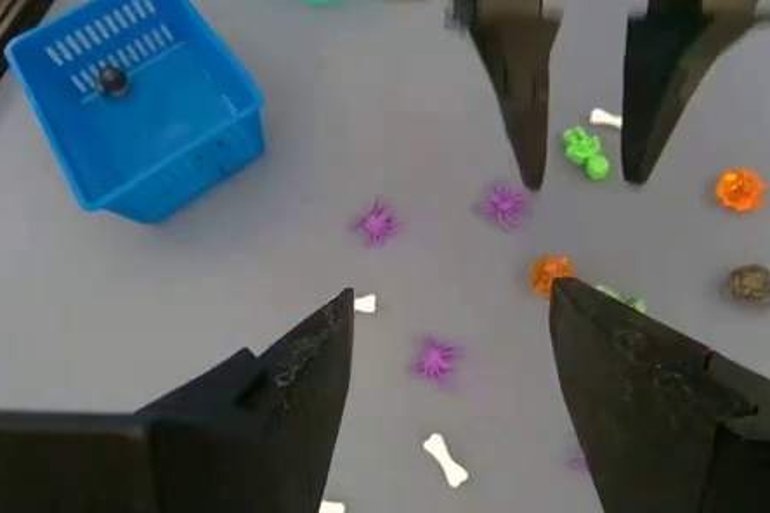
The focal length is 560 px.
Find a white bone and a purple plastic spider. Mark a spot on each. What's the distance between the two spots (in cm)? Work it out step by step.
White bone: at (436, 446), depth ≈ 27.2 cm
Purple plastic spider: at (505, 207), depth ≈ 32.4 cm
Gap in the image plane ≈ 12.4 cm
Depth gap = 32.4 - 27.2 = 5.2 cm
Straight-line distance = √(gap in the image plane² + depth gap²) = √(12.4² + 5.2²) = 13.4 cm
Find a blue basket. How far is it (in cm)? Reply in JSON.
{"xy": [150, 146], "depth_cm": 37.5}
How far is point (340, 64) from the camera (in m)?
0.390
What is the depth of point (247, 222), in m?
0.343
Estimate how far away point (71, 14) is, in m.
0.360
